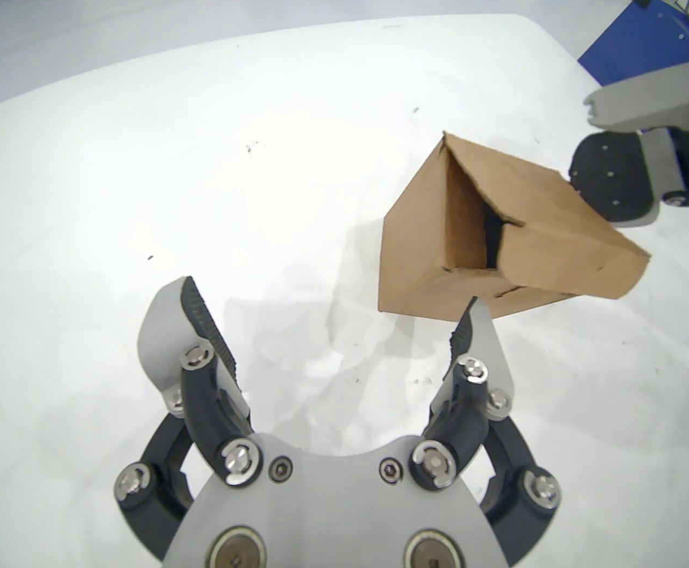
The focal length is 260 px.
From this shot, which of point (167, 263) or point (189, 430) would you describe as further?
point (167, 263)

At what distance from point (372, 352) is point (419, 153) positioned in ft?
0.63

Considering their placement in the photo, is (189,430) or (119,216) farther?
(119,216)

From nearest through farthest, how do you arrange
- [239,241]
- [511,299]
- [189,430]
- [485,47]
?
[189,430] < [511,299] < [239,241] < [485,47]

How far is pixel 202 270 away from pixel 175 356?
102mm

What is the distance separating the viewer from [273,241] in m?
0.18

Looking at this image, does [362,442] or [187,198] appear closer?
[362,442]

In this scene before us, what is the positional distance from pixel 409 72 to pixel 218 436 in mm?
371

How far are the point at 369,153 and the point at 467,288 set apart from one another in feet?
0.52

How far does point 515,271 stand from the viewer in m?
0.11

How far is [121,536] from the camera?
0.357 feet

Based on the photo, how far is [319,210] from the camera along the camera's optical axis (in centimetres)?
20.0

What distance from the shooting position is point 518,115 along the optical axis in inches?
12.31

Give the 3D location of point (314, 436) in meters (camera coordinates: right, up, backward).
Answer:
(-0.017, -0.090, -0.149)

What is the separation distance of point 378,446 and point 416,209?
0.14m

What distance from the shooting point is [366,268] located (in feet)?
0.64

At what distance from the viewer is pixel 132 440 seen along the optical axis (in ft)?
0.41

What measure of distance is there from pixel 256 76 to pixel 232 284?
0.20m

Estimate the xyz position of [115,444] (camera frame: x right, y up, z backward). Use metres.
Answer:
(-0.120, -0.085, -0.122)

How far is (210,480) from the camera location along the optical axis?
0.174 ft

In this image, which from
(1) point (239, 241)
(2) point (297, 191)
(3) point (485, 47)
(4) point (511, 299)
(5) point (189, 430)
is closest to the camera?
(5) point (189, 430)

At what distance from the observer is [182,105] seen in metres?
0.20

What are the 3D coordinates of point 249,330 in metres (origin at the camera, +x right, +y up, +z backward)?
(-0.059, -0.029, -0.159)
